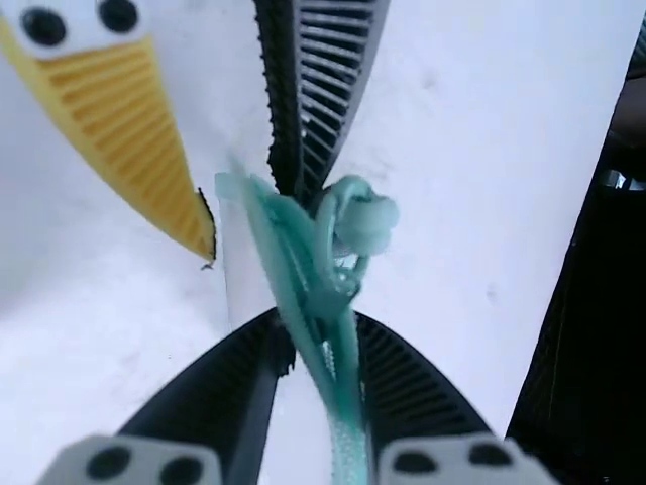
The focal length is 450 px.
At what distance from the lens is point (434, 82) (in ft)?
1.141

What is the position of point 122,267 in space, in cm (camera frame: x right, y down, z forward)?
(-12.1, 1.4, 26.2)

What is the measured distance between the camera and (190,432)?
0.272ft

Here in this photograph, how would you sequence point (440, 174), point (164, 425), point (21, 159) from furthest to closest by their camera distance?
1. point (440, 174)
2. point (21, 159)
3. point (164, 425)

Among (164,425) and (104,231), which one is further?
(104,231)

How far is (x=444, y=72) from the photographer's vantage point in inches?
13.80

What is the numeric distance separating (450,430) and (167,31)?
245mm

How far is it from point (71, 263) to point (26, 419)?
0.095m

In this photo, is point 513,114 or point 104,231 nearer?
point 104,231

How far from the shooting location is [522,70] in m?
0.395

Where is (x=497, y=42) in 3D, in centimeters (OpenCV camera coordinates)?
(13.3, -16.3, 37.2)

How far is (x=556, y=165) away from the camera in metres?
0.453

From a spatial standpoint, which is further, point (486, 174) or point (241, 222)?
point (486, 174)

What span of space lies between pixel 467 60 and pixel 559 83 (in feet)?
0.404

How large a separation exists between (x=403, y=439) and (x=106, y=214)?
0.224m

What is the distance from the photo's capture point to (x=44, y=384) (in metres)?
0.257

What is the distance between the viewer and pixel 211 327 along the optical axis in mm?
301

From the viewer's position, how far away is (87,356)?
0.870 feet

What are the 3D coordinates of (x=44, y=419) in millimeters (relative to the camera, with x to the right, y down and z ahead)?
(-167, 102, 262)

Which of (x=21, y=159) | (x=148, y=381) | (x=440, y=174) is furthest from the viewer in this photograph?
(x=440, y=174)

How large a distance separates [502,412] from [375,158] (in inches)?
13.42

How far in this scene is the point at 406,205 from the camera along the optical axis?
362 millimetres

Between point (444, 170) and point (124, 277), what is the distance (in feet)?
0.829
